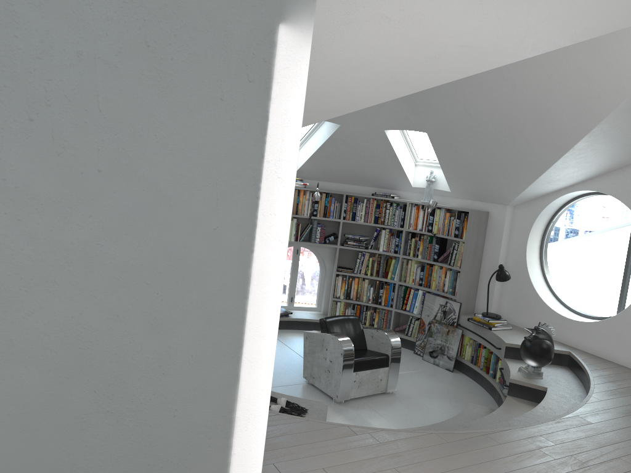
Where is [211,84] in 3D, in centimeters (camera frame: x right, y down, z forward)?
(-41, -53, 212)

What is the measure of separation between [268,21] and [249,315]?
48.1 inches

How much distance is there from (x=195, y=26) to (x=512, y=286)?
5.89 metres

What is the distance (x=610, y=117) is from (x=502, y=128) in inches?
45.9

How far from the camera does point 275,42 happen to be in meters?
2.23

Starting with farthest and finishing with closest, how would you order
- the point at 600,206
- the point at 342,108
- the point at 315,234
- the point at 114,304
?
the point at 600,206 → the point at 315,234 → the point at 342,108 → the point at 114,304

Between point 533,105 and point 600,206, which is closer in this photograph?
point 533,105

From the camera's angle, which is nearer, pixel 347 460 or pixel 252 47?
pixel 252 47

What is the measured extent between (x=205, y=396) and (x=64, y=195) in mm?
1002

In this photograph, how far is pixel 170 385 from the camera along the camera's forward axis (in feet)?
7.26

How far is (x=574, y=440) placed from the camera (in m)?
3.76

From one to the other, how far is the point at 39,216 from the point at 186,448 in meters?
1.13

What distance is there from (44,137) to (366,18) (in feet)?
5.72

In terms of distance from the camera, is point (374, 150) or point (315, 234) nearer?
point (374, 150)

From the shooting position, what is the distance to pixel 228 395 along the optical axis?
235cm

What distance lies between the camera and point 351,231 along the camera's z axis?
8.14 metres

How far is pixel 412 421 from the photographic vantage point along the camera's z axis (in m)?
5.35

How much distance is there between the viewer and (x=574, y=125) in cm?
478

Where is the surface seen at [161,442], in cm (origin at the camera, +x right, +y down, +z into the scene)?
(-63, 91, 223)

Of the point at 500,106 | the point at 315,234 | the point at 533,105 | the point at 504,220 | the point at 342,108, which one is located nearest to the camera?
the point at 342,108

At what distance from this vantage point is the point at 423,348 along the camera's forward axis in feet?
24.1

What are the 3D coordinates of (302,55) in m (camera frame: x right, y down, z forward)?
(-0.05, -0.69, 2.30)

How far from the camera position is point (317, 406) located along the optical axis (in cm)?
422
